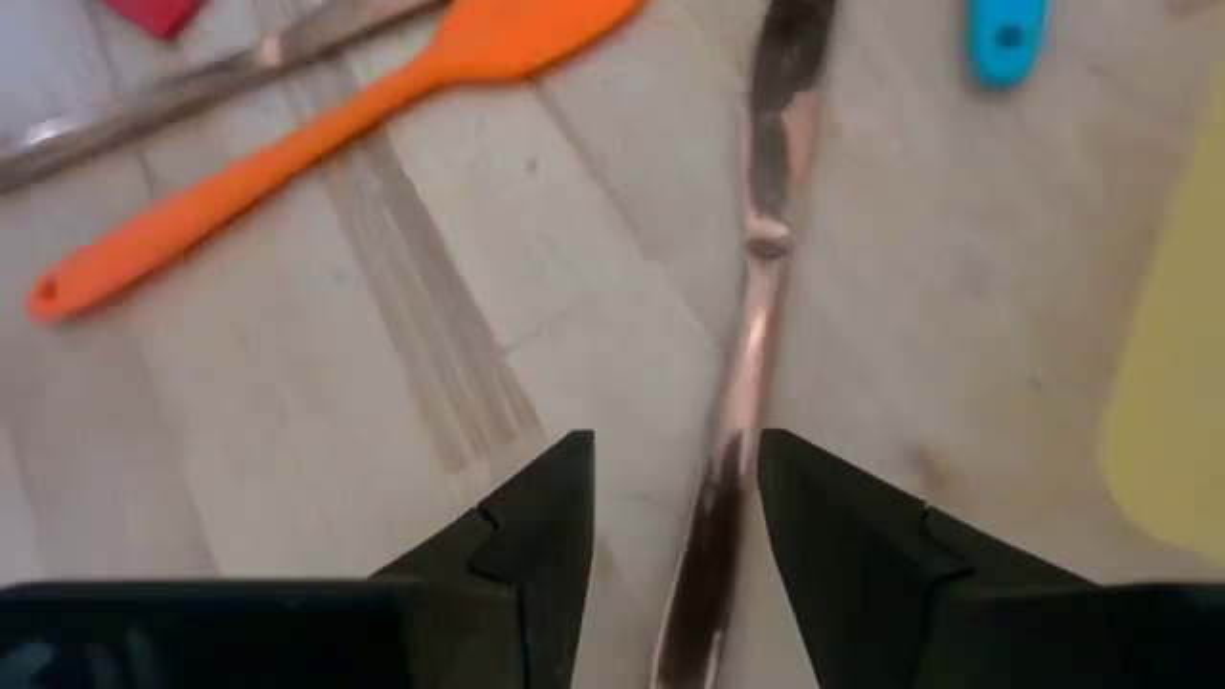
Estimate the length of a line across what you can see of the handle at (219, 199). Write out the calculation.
Real size ≈ 15.2 cm
Opposite edges: (28, 311), (440, 72)
Apparent size = √((440 - 28)² + (311 - 72)²) = 476 px
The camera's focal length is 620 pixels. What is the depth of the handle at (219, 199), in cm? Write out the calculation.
Distance from the camera = focal length · real size / apparent size = 620 · 15.2 / 476 = 19.8 cm
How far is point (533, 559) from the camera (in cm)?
6.2
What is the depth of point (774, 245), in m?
0.16
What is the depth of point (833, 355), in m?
0.15
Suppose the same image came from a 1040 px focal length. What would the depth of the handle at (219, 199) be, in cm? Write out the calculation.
Distance from the camera = focal length · real size / apparent size = 1040 · 15.2 / 476 = 33.2 cm
